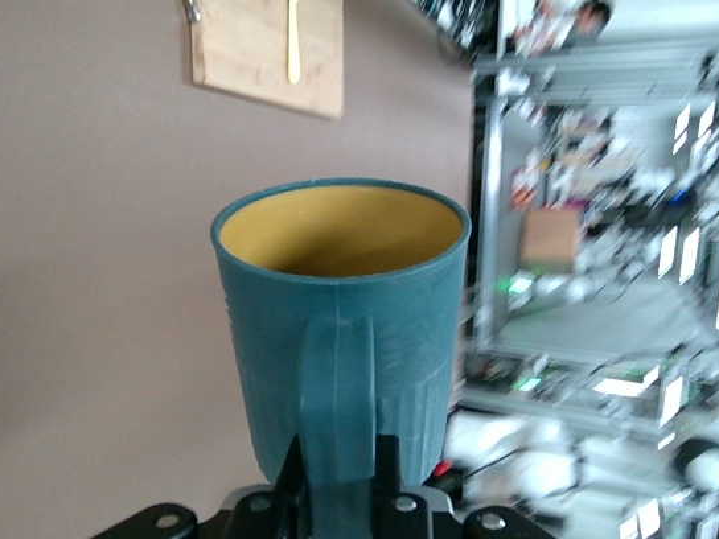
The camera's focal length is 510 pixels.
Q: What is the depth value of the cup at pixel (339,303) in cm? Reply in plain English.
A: The camera is separated from the cup at pixel (339,303) by 13.3 centimeters.
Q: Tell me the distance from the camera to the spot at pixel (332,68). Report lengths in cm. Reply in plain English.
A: The spot at pixel (332,68) sits 80.7 centimeters from the camera.
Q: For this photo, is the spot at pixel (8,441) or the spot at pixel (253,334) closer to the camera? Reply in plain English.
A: Weighing the spot at pixel (8,441) against the spot at pixel (253,334) for camera distance, the nearer is the spot at pixel (253,334).
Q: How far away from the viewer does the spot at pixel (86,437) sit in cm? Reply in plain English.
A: The distance between the lens and the spot at pixel (86,437) is 48.0 centimeters.
